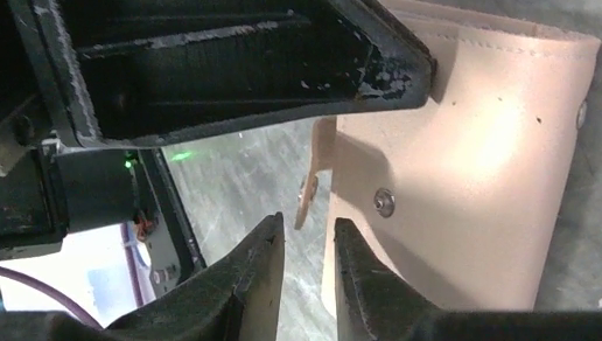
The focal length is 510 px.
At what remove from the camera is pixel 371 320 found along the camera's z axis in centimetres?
7.4

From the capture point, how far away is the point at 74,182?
38.0 cm

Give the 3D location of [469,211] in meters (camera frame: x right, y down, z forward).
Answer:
(0.043, 0.010, 0.126)

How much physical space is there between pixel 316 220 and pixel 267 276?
113 millimetres

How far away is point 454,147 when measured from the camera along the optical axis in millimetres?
127

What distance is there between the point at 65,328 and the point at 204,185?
0.977 feet

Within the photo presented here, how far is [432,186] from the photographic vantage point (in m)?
0.136

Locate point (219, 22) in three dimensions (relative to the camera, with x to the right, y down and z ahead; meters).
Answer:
(-0.018, -0.033, 0.113)

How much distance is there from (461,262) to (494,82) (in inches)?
1.86

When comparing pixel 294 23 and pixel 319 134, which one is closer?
pixel 294 23

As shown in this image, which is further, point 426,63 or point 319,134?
point 319,134

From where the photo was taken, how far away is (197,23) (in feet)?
0.368

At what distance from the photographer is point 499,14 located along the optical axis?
0.417ft

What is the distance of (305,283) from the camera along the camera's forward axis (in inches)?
9.32

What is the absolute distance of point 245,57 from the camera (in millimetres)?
119

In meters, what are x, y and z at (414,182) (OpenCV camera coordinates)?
(0.032, 0.003, 0.141)

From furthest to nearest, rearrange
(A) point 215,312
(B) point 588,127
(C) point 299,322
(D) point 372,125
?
(C) point 299,322 > (D) point 372,125 > (B) point 588,127 > (A) point 215,312

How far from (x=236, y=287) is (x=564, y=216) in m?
0.083

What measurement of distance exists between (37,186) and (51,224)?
0.028 metres

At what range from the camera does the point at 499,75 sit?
0.111m

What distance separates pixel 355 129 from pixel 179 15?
6.8 cm

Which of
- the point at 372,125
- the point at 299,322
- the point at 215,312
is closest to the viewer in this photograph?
the point at 215,312

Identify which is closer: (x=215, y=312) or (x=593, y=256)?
(x=215, y=312)
